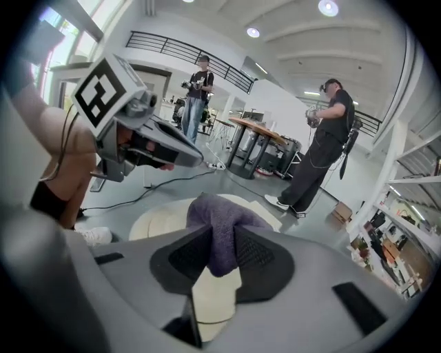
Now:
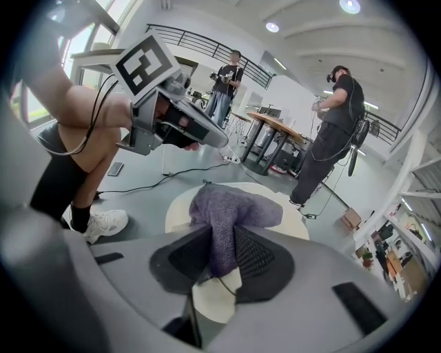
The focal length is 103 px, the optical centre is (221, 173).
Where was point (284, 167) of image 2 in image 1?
[270, 169]
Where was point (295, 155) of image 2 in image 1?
[279, 156]
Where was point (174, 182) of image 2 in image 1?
[157, 194]
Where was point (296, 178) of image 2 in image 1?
[284, 179]
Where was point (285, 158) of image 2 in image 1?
[270, 160]
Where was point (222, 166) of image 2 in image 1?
[208, 174]
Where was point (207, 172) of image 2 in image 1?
[191, 181]
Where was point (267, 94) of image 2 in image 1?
[250, 99]
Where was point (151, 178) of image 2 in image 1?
[134, 191]
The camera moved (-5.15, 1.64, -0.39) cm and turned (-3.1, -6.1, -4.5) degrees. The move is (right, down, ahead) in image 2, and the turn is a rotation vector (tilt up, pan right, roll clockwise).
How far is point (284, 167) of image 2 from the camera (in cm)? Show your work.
In image 1: (270, 169)
Lens distortion: too large to triangulate
Estimated depth ≈ 204.7 cm
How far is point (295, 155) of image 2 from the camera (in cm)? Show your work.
In image 1: (279, 156)
Lens distortion: too large to triangulate
Estimated depth ≈ 192.9 cm
